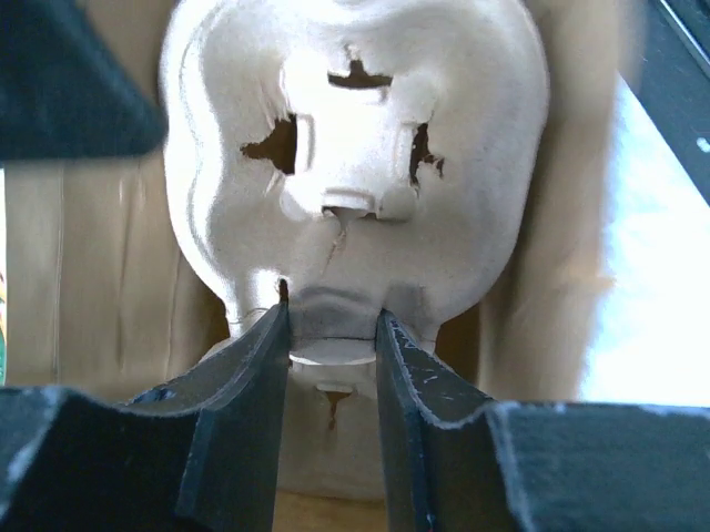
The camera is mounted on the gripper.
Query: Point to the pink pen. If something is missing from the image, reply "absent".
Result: absent
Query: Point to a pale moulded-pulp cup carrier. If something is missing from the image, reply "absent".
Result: (355,188)
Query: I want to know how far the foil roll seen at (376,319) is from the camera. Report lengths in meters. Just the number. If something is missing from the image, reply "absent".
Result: absent
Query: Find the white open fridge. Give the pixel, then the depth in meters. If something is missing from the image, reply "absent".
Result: absent
